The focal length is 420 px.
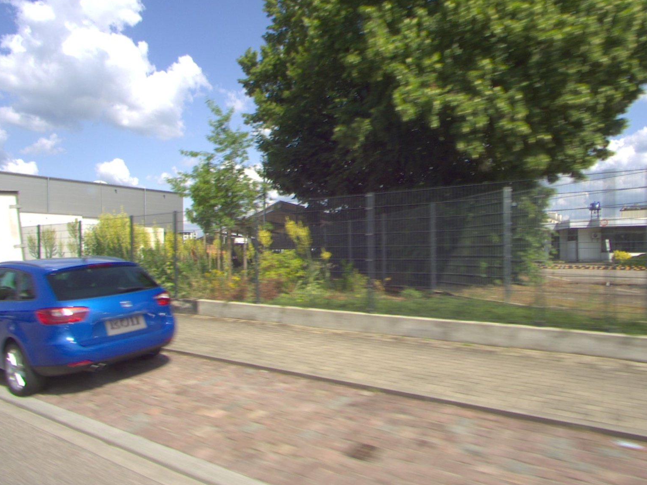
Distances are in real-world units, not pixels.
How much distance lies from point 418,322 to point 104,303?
4.09 metres

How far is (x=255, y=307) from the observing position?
803 cm

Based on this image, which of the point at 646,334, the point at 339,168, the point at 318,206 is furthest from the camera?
the point at 318,206

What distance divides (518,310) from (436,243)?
16.2 feet

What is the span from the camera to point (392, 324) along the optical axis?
6326 millimetres

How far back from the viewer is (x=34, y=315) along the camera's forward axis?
4.60m

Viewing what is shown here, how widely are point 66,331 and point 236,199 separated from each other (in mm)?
8463

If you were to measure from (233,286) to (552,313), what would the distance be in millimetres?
7538

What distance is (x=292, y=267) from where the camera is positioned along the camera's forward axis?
1081cm

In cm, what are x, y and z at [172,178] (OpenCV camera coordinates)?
(-458, -186, 1307)

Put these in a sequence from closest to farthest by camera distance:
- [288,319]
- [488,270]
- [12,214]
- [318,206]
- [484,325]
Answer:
[484,325] → [288,319] → [12,214] → [488,270] → [318,206]

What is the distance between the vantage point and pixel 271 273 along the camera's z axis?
35.5 ft

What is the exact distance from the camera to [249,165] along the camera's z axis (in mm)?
14097

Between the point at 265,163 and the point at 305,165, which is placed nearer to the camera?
the point at 305,165

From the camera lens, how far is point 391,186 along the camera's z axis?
14697 millimetres

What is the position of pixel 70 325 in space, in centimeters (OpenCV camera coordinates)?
(-267, 85, 459)

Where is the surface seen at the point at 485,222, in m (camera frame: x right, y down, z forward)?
(4.39, -0.52, 11.07)

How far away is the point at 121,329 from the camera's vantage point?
4968mm

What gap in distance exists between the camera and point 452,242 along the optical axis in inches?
439

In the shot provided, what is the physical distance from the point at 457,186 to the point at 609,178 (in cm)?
752

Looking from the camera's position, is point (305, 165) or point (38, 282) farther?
point (305, 165)

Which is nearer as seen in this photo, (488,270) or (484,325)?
(484,325)

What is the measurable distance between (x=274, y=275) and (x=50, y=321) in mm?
6638
